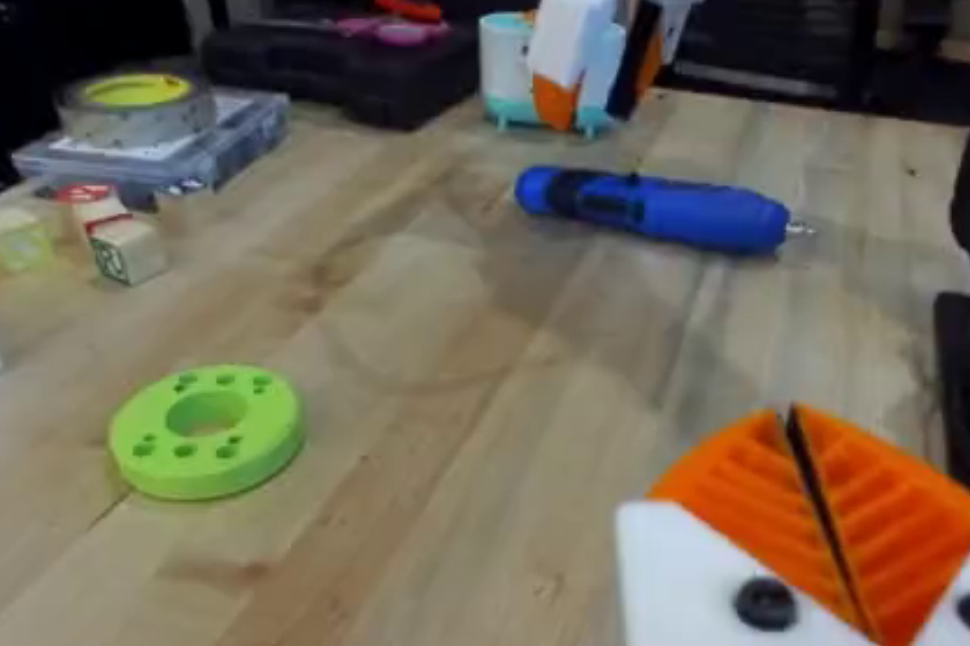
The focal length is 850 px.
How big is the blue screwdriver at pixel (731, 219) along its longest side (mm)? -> about 222 mm
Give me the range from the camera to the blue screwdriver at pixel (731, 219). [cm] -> about 59.4 cm
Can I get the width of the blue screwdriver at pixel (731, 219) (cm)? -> about 4.1 cm
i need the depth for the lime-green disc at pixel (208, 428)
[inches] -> about 17.0 in
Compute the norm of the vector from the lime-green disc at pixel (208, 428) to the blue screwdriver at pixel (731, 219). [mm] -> about 365 mm
